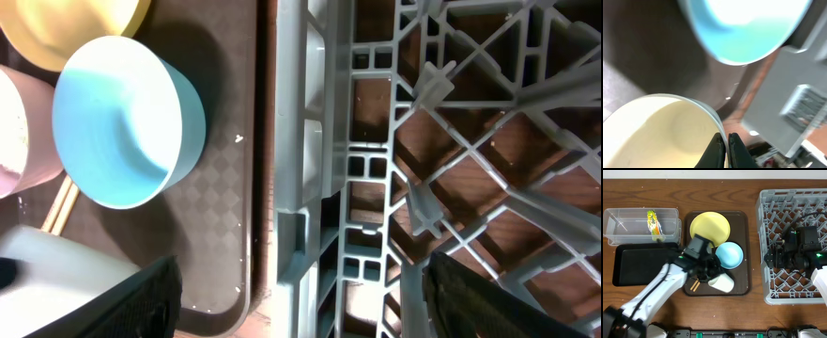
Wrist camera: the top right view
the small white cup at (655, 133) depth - 14.0 centimetres
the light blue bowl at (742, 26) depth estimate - 16.5 centimetres
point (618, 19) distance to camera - 11.3 centimetres
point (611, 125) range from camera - 11.6 centimetres
